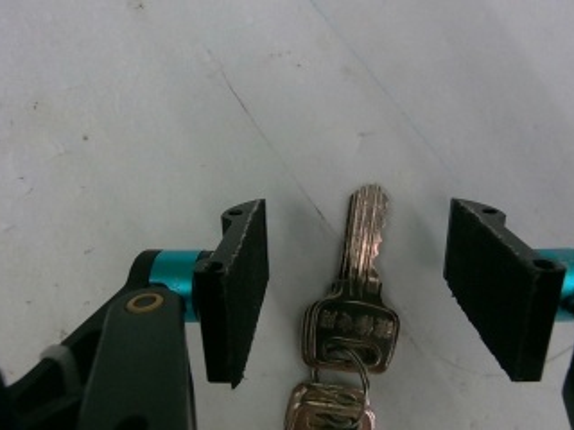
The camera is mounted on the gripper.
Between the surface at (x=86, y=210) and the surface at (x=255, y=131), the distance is 0.06 m.
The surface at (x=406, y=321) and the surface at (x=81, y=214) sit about 0.11 m from each other.
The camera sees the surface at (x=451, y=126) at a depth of 0.11 m.
